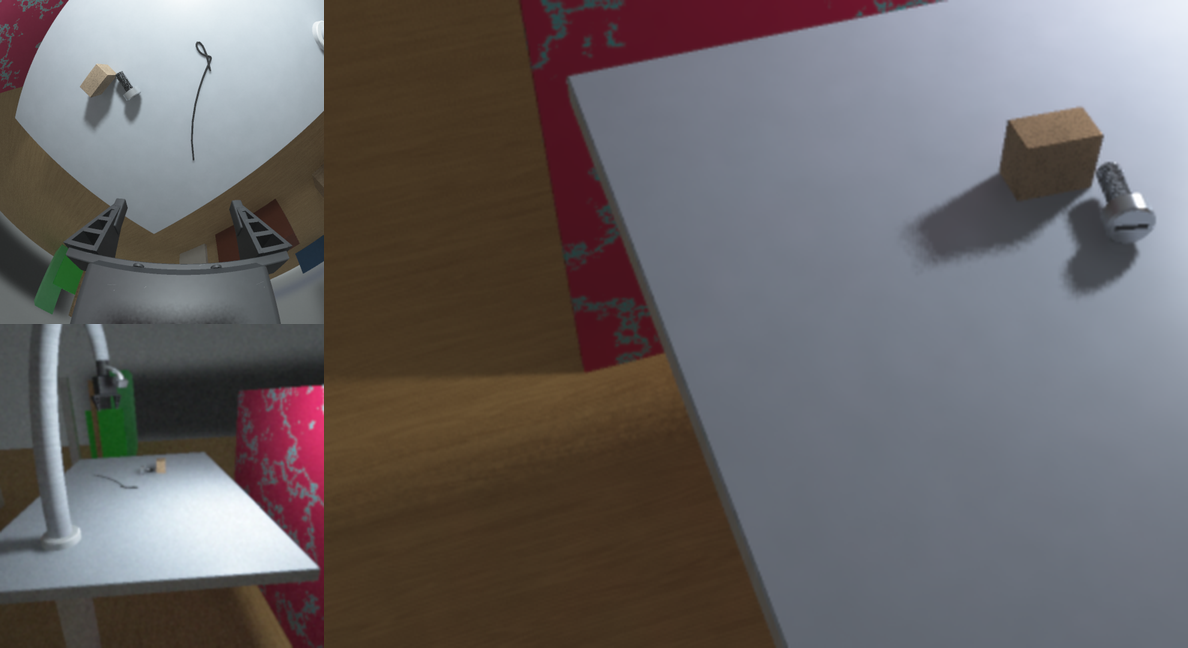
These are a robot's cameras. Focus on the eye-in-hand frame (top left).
### Ignoring left-right and up-down, how far ahead of the fingers along the gripper's pointing direction is the bolt at (127, 86)?
253 millimetres.

### Relative to the hand, does the bolt at (127, 86) fall on the left or right?
Left.

### Estimate how far the box at (98, 80) sits to the left or right of the gripper tips.
Left by 165 millimetres.

### Vertically, in the gripper's view, how far is the box at (98, 80) from the jaws' center line?
Up by 96 millimetres.

### Determine the axial distance between the fingertips and the box at (98, 80).
228 millimetres.

